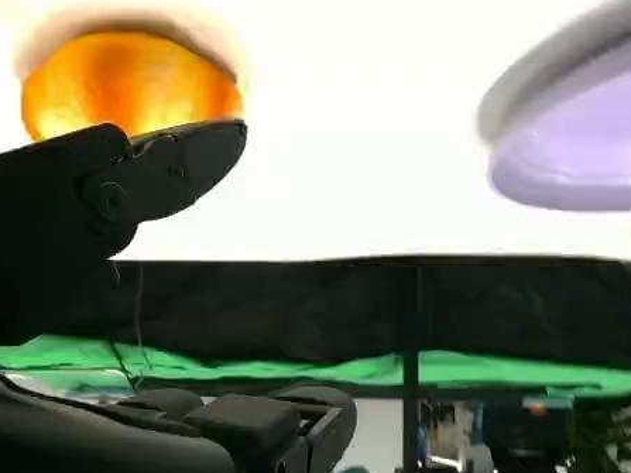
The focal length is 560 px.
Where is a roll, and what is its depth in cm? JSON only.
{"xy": [131, 81], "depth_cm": 22.7}
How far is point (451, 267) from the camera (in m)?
0.869
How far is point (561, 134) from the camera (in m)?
0.293
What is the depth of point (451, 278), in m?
0.866
